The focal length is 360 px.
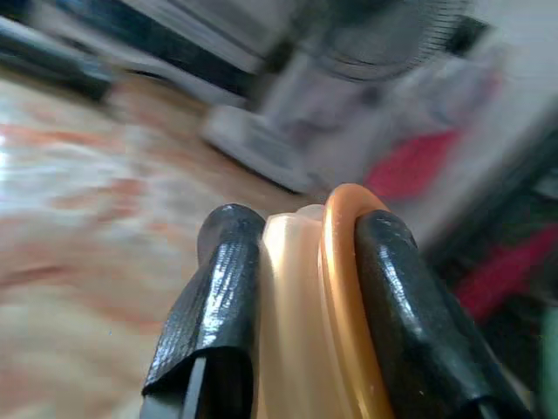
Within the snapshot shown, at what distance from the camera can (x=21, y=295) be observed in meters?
0.22

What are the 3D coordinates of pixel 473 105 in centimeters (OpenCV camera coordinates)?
(46.9, -25.5, 85.7)

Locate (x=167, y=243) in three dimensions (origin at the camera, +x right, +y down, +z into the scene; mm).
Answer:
(-112, 34, 339)

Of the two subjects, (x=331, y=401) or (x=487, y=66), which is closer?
(x=331, y=401)

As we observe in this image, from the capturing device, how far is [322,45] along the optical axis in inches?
31.56

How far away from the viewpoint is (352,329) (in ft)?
0.22

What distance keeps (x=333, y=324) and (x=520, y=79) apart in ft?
3.26

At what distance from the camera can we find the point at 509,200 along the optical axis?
2.719 feet

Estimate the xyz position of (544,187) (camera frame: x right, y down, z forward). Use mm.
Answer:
(603, -50, 803)

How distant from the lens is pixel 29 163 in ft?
1.02

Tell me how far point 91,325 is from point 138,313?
0.03 meters

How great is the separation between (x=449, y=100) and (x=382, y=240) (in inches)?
37.09

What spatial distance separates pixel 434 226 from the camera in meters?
0.90

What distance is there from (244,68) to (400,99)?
456 mm

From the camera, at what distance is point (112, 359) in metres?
0.22

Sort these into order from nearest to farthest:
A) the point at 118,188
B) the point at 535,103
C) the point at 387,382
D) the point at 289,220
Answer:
the point at 387,382 → the point at 289,220 → the point at 118,188 → the point at 535,103

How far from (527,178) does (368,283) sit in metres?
0.93

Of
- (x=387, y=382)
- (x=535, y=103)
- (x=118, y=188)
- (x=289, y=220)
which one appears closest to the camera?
(x=387, y=382)

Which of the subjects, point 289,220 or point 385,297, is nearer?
point 385,297

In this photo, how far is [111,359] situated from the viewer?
22.1cm

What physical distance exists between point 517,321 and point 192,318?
97.9 centimetres

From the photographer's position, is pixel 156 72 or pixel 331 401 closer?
pixel 331 401

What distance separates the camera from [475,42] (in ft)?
2.83
